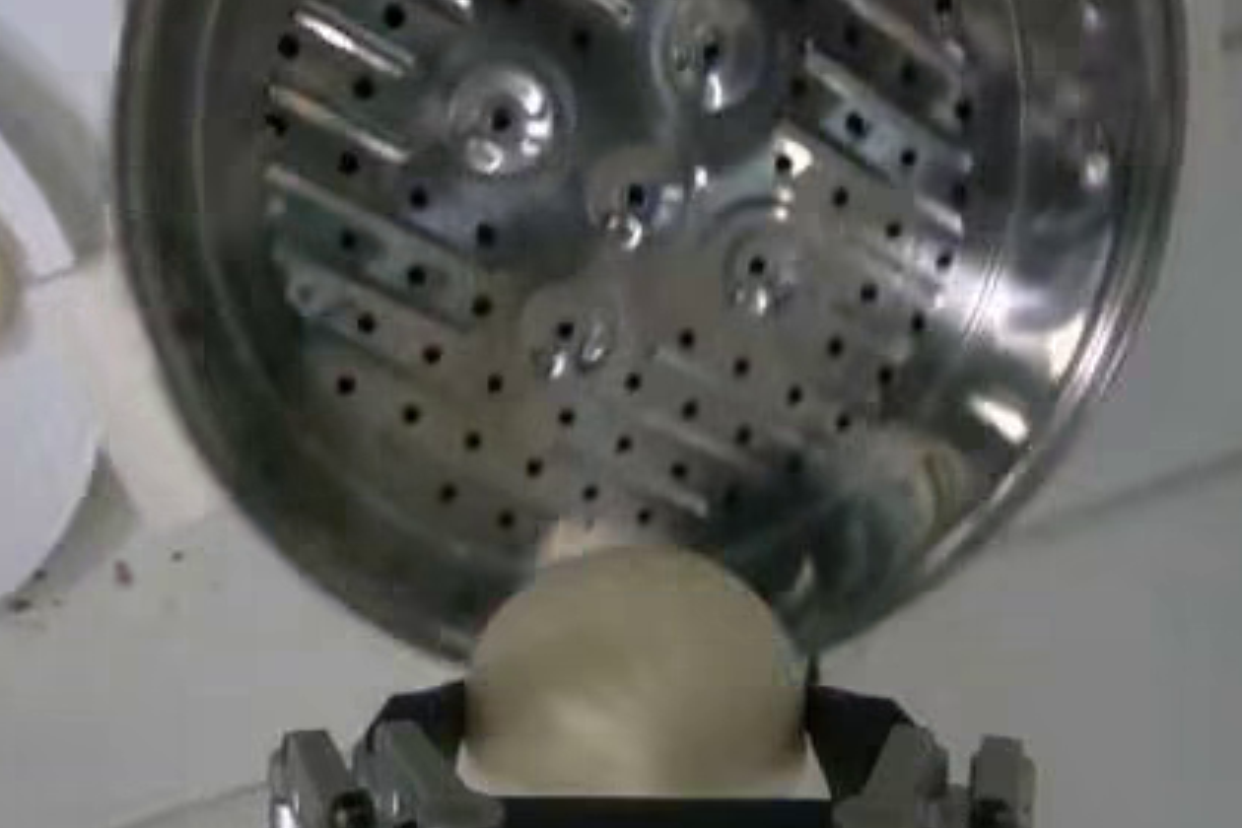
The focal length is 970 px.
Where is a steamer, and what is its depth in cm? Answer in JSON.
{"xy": [643, 226], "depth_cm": 33.5}
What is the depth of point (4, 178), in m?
0.407
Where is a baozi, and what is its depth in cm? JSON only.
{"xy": [625, 675], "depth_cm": 21.8}
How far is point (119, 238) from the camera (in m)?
0.243
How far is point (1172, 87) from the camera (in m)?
0.276
